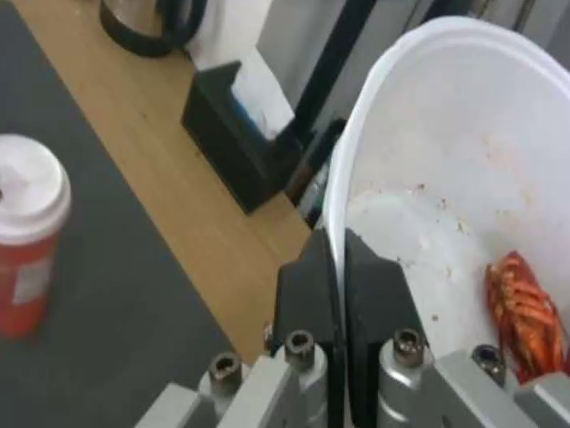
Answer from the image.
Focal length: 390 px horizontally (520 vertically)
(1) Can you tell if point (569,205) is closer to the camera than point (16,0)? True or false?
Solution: true
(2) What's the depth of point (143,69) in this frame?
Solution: 79 centimeters
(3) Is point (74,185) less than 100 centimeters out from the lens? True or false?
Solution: true
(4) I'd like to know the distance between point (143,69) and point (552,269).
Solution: 76 centimeters
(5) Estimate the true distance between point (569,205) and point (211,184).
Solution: 60 centimeters
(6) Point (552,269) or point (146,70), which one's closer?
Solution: point (552,269)
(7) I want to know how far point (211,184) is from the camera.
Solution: 73 centimeters
